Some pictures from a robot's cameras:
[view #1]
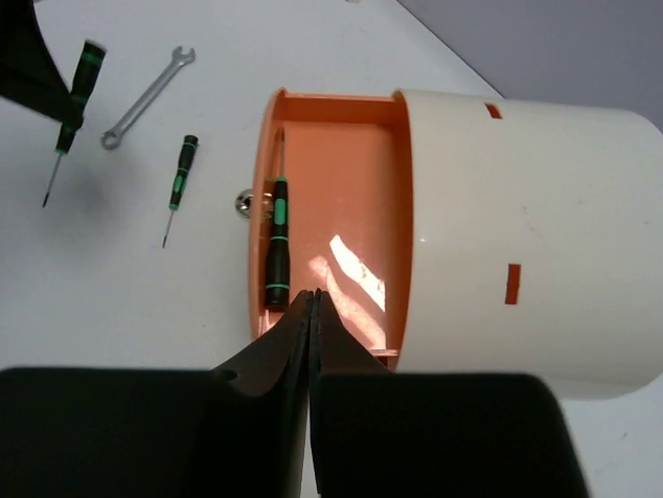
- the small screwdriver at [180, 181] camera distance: 498 mm.
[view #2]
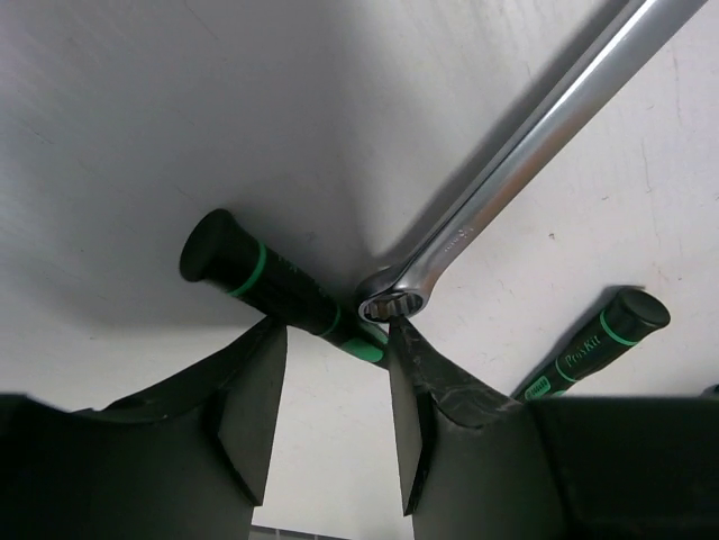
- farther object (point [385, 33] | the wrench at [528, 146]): The wrench at [528, 146].
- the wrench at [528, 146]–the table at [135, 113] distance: 89 mm.
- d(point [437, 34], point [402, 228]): 51 mm.
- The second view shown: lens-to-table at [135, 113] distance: 90 mm.
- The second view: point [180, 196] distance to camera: 107 mm.
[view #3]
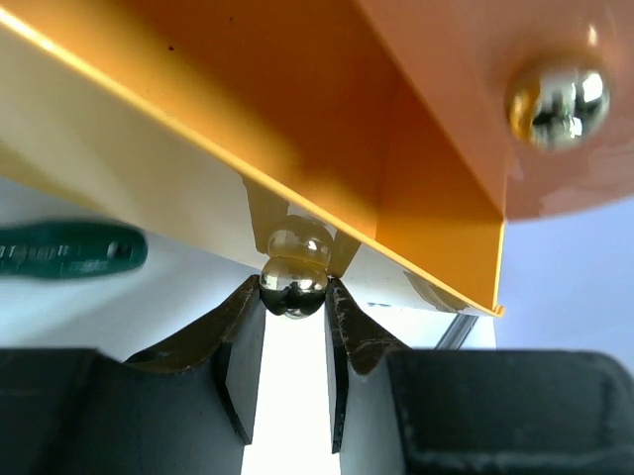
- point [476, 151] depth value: 141 mm.
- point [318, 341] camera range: 358 mm.
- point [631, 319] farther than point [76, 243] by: 406 mm.
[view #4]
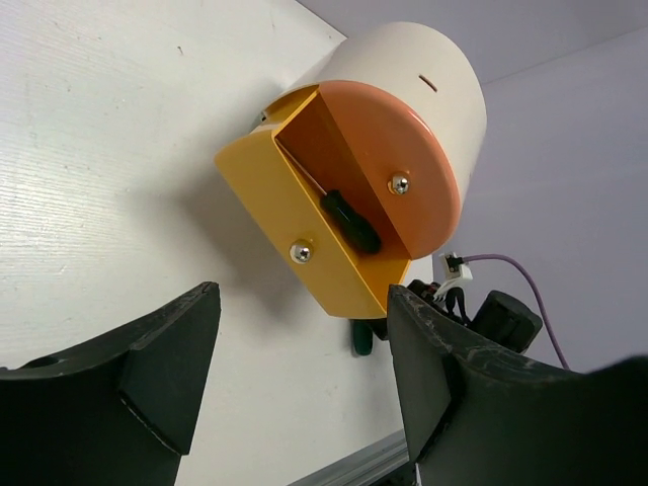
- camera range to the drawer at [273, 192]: 347 mm.
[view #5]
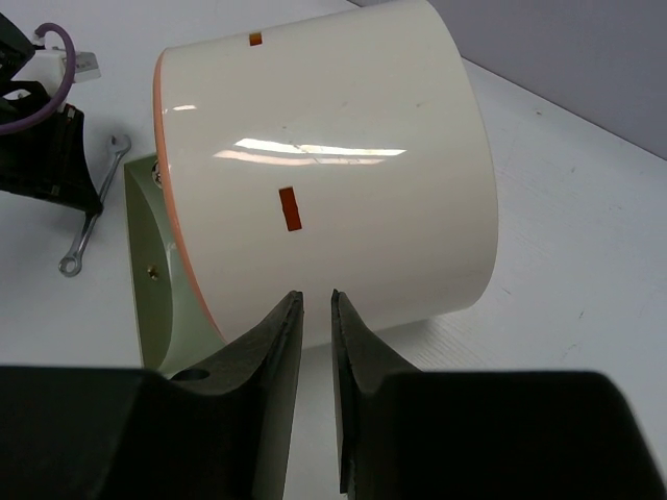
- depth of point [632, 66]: 393 mm.
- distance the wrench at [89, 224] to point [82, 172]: 72 mm.
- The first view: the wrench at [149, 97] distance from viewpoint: 551 mm.
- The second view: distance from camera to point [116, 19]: 77 mm.
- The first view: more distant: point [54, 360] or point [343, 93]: Point [343, 93].
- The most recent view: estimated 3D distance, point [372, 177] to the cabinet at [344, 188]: 15 mm.
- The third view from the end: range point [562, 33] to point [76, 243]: 197 mm.
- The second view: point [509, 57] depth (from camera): 91 mm.
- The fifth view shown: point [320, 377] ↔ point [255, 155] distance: 269 mm.
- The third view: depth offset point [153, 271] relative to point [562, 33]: 149 mm.
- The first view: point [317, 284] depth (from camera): 275 mm.
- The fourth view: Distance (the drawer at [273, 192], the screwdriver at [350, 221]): 134 mm.
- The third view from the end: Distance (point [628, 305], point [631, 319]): 24 mm.
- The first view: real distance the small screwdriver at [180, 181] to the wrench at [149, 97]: 147 mm.
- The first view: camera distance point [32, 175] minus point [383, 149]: 187 mm.
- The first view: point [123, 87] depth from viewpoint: 559 mm.
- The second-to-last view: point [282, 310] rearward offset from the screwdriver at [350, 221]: 77 mm.
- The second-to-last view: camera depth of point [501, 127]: 834 mm.
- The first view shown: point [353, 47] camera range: 594 mm.
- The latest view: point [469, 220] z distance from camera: 219 mm.
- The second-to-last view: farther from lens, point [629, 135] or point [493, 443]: Point [629, 135].
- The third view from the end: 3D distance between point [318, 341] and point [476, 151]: 256 mm.
